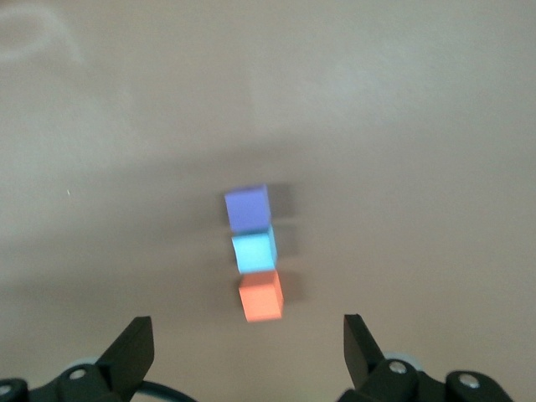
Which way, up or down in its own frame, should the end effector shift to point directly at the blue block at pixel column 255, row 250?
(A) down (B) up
(A) down
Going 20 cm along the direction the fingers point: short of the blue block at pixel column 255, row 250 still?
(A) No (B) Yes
(B) Yes
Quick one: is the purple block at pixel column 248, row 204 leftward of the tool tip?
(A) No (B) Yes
(B) Yes
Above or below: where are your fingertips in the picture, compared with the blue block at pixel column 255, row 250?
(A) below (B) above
(A) below
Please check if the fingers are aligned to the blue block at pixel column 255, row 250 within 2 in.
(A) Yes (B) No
(B) No
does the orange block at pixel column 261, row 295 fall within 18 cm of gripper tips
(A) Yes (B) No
(B) No
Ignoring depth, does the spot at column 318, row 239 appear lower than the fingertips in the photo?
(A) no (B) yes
(A) no
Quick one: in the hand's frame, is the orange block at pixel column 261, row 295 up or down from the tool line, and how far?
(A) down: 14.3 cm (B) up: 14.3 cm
(A) down: 14.3 cm
